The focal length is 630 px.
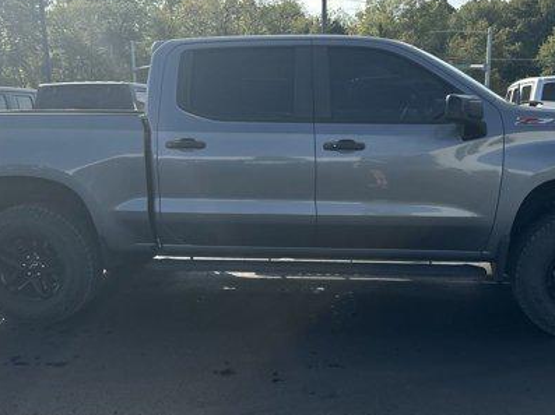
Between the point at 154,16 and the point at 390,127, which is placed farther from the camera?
the point at 154,16

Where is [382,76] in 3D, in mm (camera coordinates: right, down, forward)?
(748, -935, 4462)

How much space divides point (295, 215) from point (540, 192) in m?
1.74

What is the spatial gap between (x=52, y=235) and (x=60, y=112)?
0.91m

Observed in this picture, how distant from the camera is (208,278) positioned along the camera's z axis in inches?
246

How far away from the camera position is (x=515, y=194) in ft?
14.0

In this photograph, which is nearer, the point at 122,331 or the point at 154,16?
the point at 122,331

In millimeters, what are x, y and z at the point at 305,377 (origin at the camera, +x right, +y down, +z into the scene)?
(176, 1070, 3907)

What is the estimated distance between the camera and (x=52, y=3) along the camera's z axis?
50.5 metres

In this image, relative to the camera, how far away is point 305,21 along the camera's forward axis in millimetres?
56076

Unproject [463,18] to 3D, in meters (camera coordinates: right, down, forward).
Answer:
(19.11, -19.37, 64.07)

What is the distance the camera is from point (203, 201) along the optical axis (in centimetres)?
459

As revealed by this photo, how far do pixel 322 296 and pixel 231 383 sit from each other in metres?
1.78

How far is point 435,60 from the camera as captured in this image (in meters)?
4.43

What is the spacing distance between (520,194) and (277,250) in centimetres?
179

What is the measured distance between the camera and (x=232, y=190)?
4.53m

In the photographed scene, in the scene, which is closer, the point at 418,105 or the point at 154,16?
the point at 418,105

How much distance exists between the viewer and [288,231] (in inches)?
180

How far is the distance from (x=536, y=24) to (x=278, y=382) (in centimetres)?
6393

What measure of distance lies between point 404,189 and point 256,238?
3.74ft

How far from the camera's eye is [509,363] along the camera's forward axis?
4020 mm
